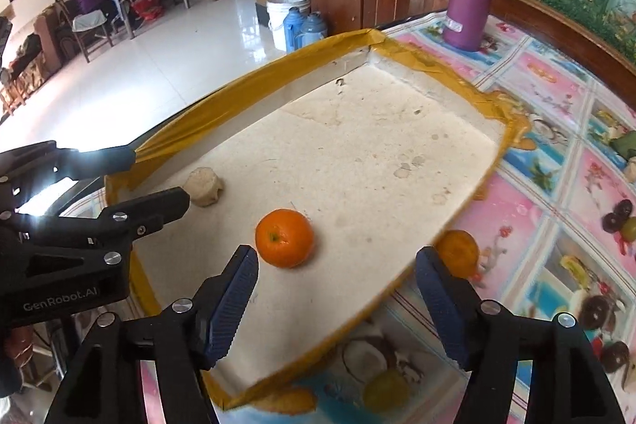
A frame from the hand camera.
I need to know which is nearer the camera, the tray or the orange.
The orange is closer to the camera.
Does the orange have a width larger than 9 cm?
no
